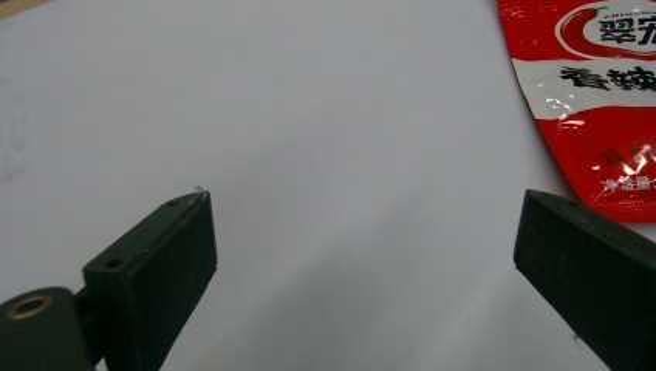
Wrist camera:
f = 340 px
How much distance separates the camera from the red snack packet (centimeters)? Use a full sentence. The range from the camera to the red snack packet is 20.2 cm.
